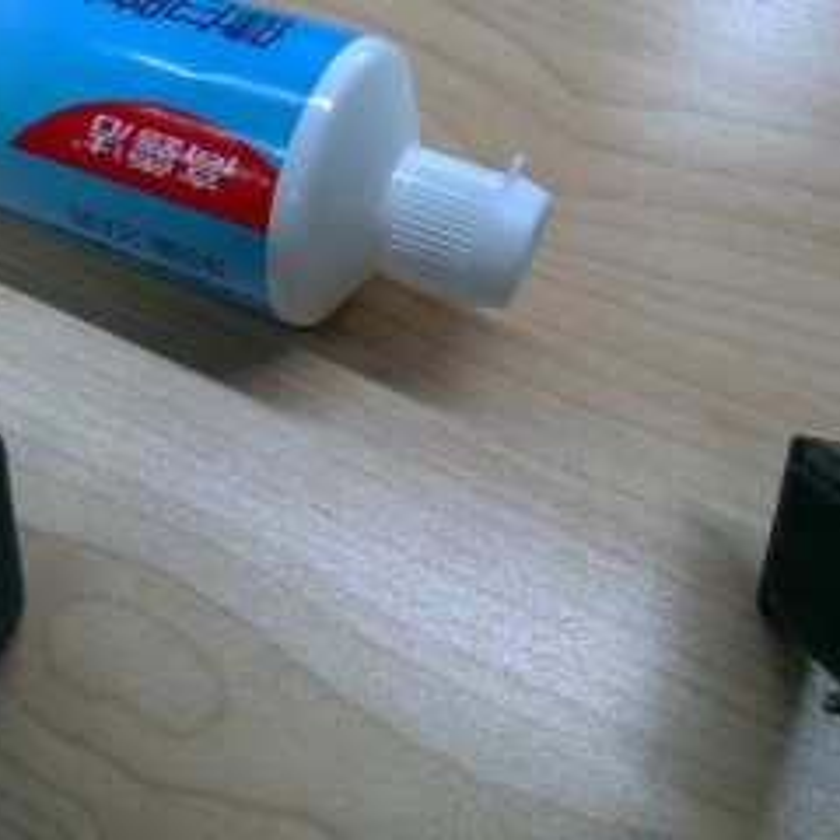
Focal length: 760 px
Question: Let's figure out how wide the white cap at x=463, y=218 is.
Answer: 1.9 centimeters.

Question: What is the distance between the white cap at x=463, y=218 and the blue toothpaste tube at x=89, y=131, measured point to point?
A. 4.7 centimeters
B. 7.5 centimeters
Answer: A

